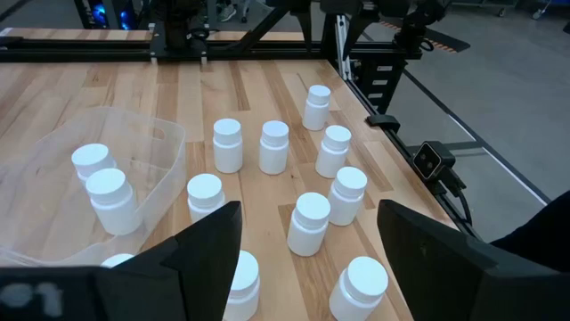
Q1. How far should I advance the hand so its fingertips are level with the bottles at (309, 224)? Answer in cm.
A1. about 15.8 centimetres

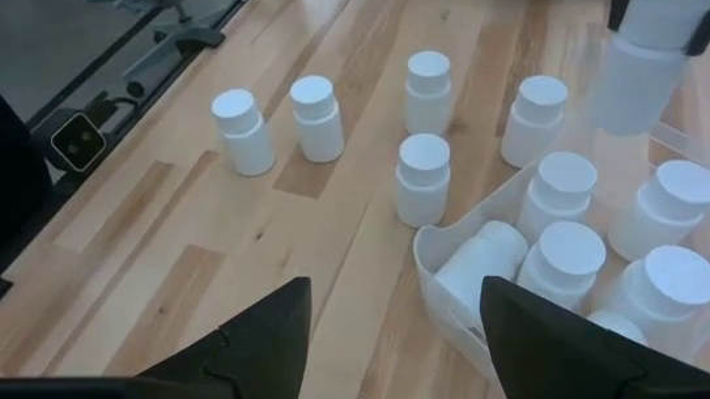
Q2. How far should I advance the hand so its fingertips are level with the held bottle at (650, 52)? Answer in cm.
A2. about 13.3 centimetres

